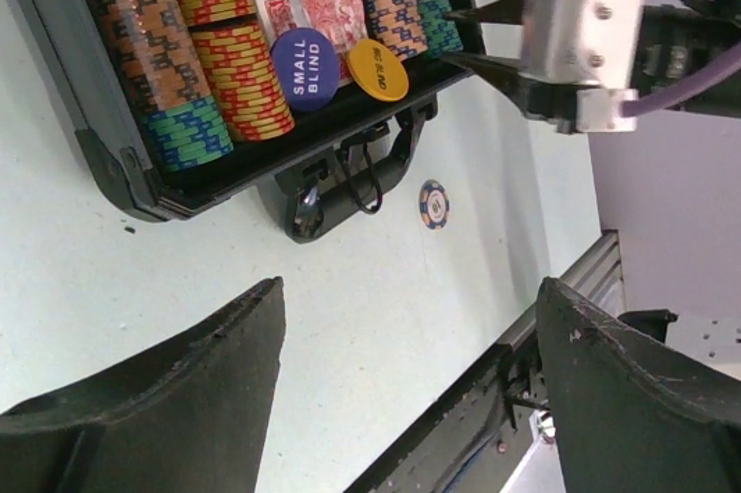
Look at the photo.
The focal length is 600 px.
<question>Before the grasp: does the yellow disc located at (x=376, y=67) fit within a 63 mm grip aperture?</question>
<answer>yes</answer>
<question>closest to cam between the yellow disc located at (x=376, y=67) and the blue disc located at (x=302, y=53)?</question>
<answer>blue disc</answer>
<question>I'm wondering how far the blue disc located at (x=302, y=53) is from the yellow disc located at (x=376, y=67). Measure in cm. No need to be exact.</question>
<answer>6</answer>
